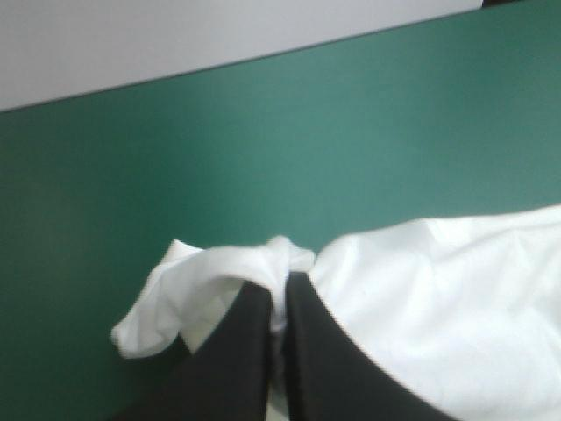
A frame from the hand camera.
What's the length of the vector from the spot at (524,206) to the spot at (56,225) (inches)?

roughly 12.2 in

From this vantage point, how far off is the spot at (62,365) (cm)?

It's about 25.6 cm away.

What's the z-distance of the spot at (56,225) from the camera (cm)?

Approximately 29.2 cm.

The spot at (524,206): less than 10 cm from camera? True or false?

false

